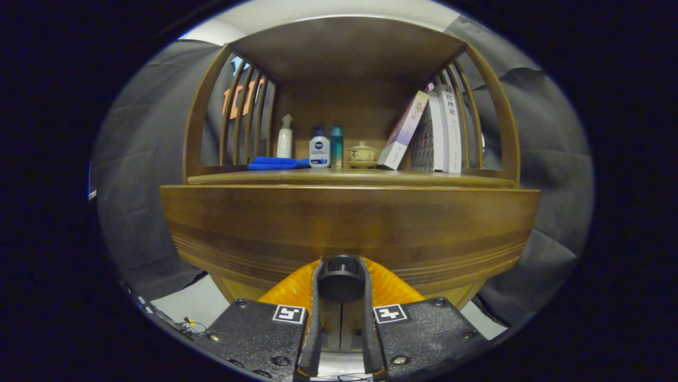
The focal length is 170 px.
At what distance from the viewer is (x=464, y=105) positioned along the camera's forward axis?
0.265 metres

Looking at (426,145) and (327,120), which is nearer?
(426,145)

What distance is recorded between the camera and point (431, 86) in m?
0.401

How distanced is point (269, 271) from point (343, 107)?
0.533 meters

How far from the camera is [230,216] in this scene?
6.01 inches

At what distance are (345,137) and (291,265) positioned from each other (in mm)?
456

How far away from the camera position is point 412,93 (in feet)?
1.483

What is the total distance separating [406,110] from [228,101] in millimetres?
435

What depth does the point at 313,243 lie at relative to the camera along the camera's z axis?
0.147 m

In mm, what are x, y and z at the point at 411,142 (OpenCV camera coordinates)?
(215, -183, 487)

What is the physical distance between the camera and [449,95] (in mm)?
287

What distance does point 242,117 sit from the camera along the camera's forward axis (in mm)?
350

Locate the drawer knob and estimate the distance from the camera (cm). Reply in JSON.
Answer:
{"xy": [340, 279], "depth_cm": 10.2}

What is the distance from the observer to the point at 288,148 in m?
0.477

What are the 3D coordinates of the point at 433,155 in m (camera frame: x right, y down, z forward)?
(0.206, -0.101, 0.344)

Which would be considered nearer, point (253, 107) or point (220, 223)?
point (220, 223)

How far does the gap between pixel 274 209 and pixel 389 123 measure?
1.577 ft

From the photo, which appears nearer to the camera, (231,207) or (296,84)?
(231,207)
